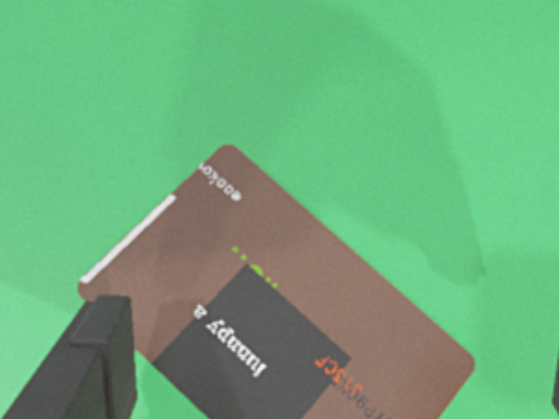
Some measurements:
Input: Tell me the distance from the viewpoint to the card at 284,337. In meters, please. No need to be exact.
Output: 0.17 m
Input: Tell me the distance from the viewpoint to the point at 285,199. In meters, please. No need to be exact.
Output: 0.18 m
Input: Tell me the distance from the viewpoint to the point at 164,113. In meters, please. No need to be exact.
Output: 0.19 m
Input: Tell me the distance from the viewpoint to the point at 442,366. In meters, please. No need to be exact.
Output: 0.17 m
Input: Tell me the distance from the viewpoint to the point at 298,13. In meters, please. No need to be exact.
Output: 0.20 m
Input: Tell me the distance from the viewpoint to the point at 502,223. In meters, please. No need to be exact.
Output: 0.19 m
